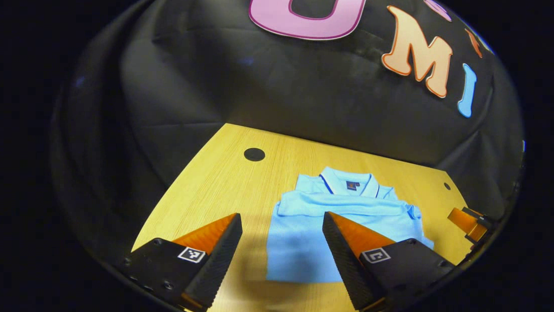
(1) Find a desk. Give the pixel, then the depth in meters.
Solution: (204, 187), 0.276 m
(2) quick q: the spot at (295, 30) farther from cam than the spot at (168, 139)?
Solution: No.
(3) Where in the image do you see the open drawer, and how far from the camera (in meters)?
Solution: I can't tell, because I don't see any open drawer.
